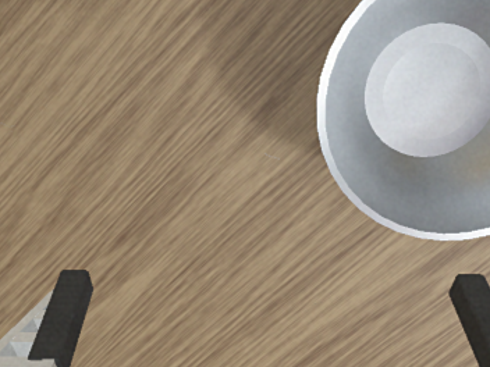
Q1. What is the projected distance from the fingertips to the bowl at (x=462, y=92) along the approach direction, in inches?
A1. Roughly 4.2 inches.

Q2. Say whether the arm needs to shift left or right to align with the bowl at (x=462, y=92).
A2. Right, judging by the image.

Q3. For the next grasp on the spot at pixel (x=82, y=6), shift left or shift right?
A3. left

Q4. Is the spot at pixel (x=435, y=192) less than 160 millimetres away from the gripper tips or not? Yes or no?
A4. Yes.

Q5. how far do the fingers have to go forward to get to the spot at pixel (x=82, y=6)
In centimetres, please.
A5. 12.7 centimetres forward.

